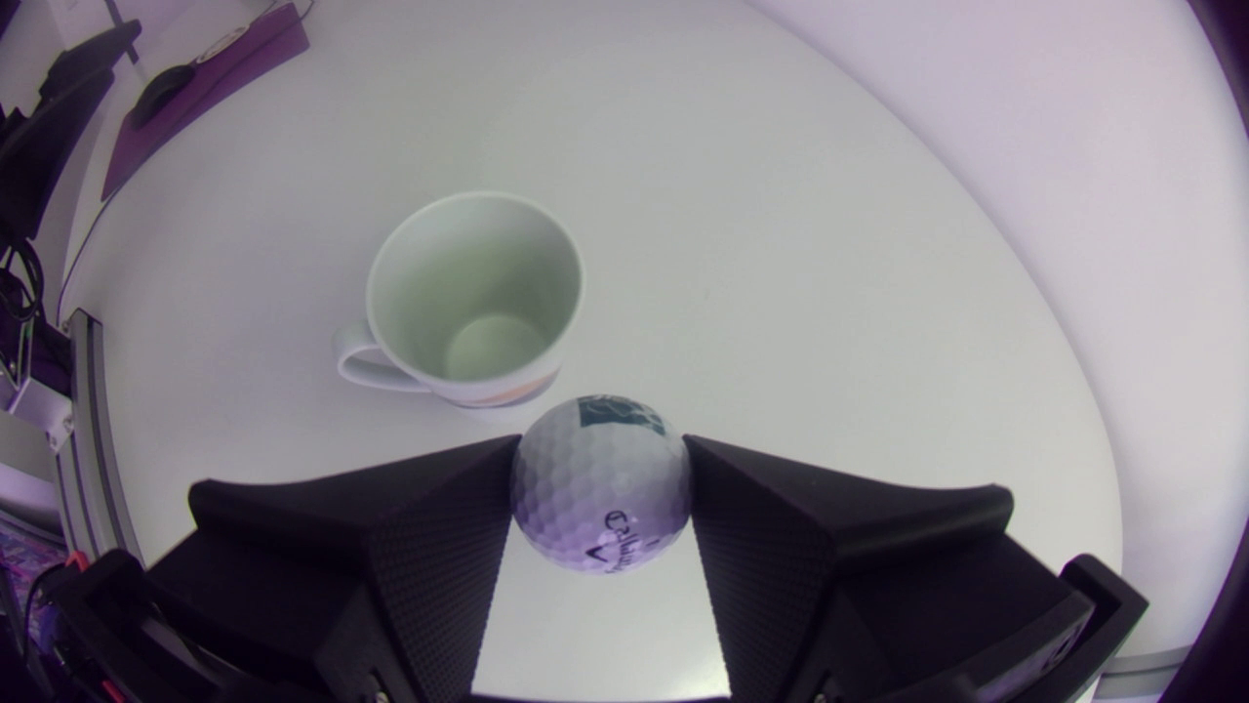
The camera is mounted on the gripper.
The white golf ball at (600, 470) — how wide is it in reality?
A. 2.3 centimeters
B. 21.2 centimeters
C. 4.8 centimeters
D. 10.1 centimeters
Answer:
C.
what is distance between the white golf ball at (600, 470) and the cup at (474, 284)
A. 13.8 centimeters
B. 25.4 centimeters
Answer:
A.
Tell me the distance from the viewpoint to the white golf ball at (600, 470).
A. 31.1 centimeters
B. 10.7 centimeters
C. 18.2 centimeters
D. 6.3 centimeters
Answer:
B.
